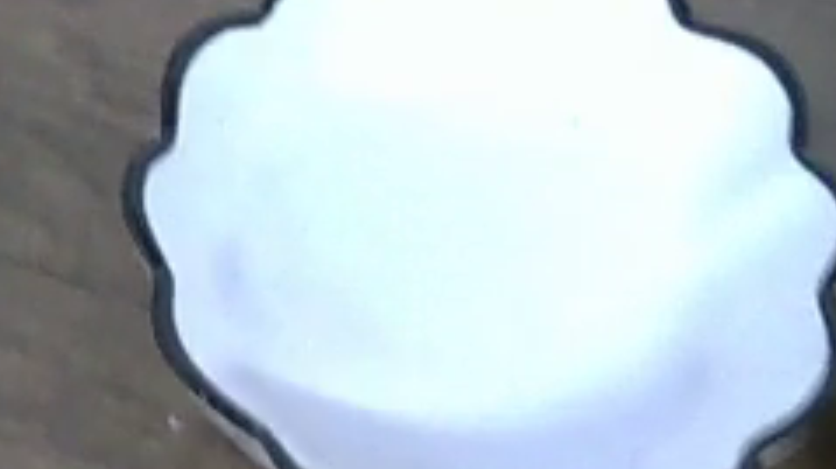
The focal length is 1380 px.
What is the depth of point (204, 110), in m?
0.275
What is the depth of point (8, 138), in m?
0.321
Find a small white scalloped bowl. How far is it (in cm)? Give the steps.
Pixel: (491, 236)
Edges: (156, 322), (805, 165)
Apparent size = √((805 − 156)² + (322 − 165)²) = 668 px
True size ≈ 13.4 cm
Depth = focal length × true size / apparent size = 1380 × 13.4 / 668 = 27.7 cm
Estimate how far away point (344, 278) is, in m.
0.299
